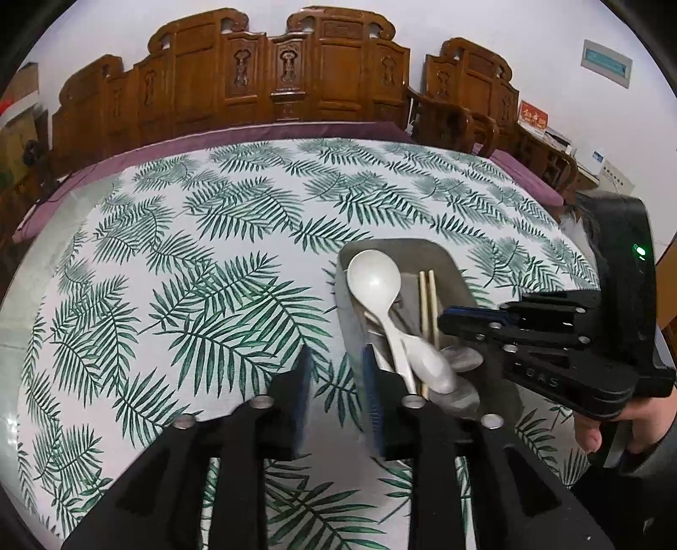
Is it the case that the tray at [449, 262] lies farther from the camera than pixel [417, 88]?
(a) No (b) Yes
a
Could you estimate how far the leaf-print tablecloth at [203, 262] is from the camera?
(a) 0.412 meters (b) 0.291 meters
b
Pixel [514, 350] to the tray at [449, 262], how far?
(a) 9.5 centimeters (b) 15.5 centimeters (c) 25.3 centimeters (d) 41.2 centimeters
b
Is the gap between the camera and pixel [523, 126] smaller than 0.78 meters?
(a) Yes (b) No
b
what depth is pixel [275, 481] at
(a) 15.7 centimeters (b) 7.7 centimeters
a
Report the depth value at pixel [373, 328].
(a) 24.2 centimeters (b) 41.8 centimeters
a
